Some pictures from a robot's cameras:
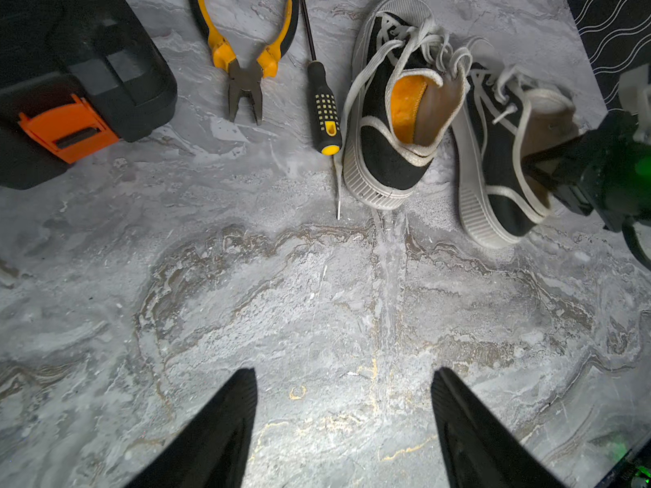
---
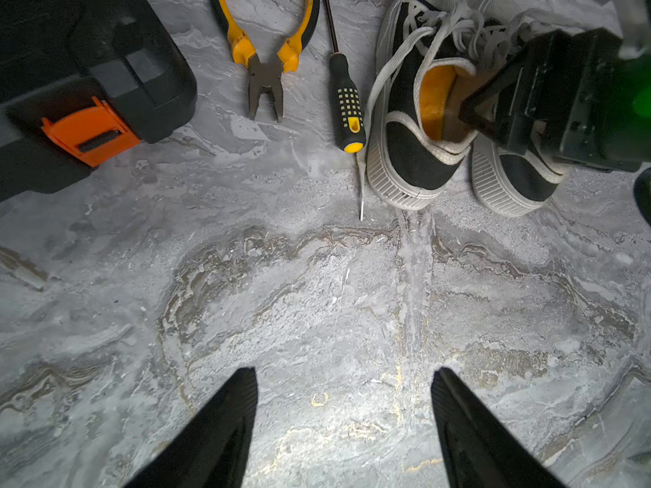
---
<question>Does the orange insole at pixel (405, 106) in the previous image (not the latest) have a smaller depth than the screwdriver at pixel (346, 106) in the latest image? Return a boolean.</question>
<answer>false</answer>
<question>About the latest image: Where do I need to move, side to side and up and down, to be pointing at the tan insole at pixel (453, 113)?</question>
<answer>11 cm right / 6 cm up</answer>
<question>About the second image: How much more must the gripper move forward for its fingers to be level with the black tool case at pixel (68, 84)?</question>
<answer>11 cm</answer>
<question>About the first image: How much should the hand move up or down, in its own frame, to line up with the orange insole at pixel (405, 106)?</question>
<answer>7 cm up</answer>
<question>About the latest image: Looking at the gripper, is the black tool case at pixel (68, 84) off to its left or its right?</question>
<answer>left</answer>
